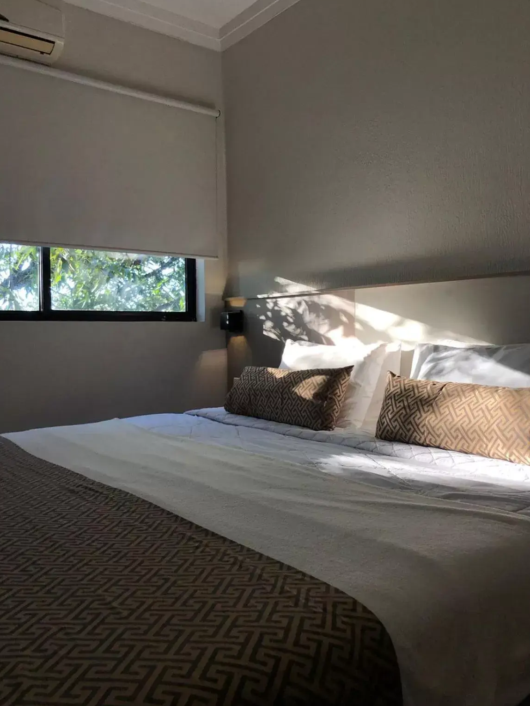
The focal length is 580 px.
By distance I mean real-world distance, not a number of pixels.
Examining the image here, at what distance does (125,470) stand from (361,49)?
8.23 feet

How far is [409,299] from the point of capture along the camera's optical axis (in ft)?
9.17

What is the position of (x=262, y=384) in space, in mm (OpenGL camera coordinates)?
(-11, -157, -2851)

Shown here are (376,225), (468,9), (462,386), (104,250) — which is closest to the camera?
(462,386)

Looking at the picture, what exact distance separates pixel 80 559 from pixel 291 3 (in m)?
3.44

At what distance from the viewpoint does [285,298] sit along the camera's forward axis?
3620mm

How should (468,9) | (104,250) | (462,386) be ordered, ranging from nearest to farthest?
1. (462,386)
2. (468,9)
3. (104,250)

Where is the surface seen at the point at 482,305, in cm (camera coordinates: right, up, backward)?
(93, 20, -247)

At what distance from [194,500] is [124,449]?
2.38 ft

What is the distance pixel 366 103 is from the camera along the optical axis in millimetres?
3060

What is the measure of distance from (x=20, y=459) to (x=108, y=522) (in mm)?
815

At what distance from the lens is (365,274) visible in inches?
122

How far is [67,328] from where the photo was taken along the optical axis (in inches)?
137

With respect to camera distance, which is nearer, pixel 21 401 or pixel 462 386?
pixel 462 386

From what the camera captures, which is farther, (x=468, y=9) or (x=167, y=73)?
(x=167, y=73)

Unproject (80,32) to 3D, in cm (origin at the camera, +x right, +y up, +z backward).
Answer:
(-111, 193, -349)

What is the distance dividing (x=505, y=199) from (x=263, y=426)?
1.44m

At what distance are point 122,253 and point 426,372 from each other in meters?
2.23

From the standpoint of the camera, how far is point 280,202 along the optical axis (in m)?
3.64

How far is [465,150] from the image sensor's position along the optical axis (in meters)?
2.59

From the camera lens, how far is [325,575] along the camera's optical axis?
3.64 feet

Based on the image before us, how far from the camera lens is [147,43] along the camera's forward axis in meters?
3.76
